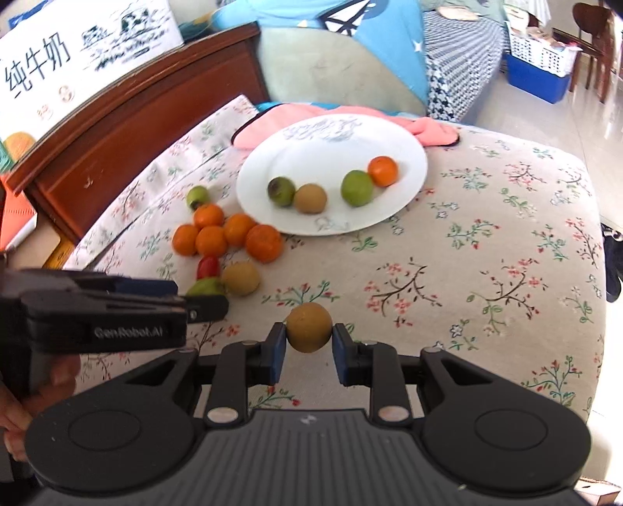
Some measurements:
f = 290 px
1. distance from camera to the brown kiwi @ 308,327?
a) 0.203 metres
b) 0.136 metres
b) 0.136 metres
2. Compute the depth of the surface at 316,244 in camera coordinates.
a) 0.145 metres
b) 0.248 metres
b) 0.248 metres
3. How far is the surface at 298,249 from me, looking through this camera?
a) 0.250 metres
b) 0.534 metres
c) 0.117 metres
d) 0.055 metres
a) 0.250 metres
4. Estimate the distance from the camera to the surface at 258,70.
a) 0.120 metres
b) 0.239 metres
c) 0.479 metres
d) 0.957 metres
c) 0.479 metres
5. depth check: the surface at 405,325 beyond the surface at 243,80?
a) No
b) Yes
a) No
6. distance camera the surface at 314,295
a) 0.078 metres
b) 0.219 metres
c) 0.131 metres
d) 0.368 metres
b) 0.219 metres
7. What's the depth of the surface at 467,266 in this frame?
a) 0.429 metres
b) 0.896 metres
c) 0.205 metres
d) 0.098 metres
c) 0.205 metres
